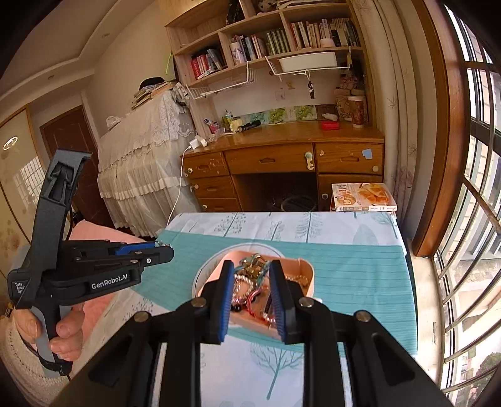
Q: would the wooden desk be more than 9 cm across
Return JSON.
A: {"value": true}
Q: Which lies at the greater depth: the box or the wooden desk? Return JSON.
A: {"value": "wooden desk"}
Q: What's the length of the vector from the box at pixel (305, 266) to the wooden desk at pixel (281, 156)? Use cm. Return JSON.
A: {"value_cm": 70.7}
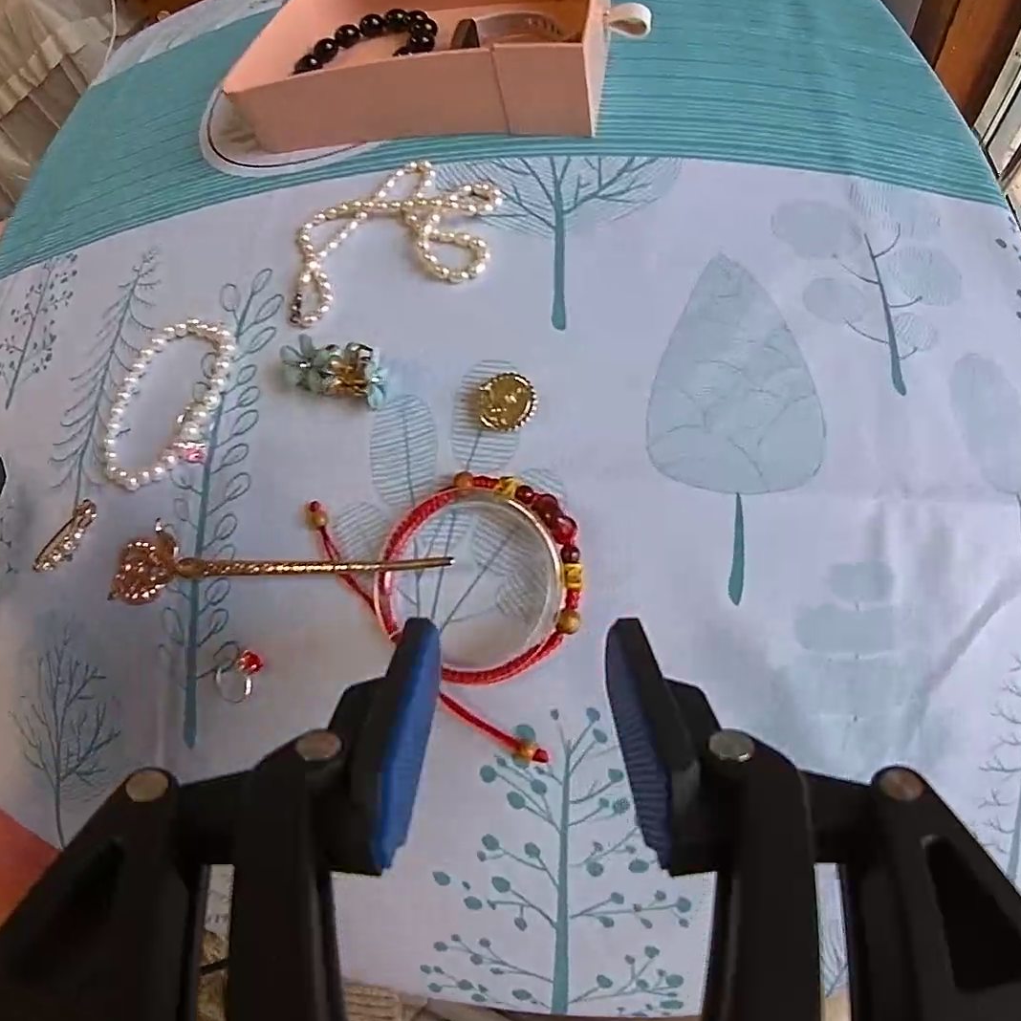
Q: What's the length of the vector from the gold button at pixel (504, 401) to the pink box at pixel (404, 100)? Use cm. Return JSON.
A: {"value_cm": 14.7}
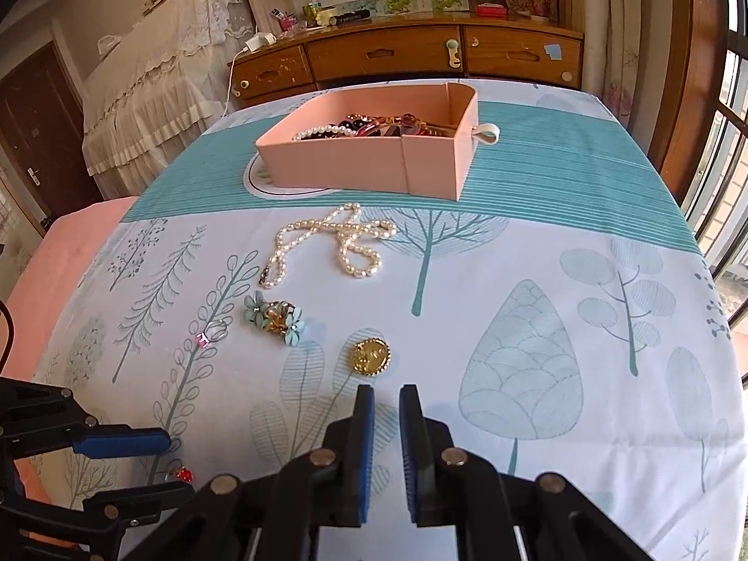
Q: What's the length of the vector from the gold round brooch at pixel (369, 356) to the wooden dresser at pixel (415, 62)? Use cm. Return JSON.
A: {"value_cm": 94.6}
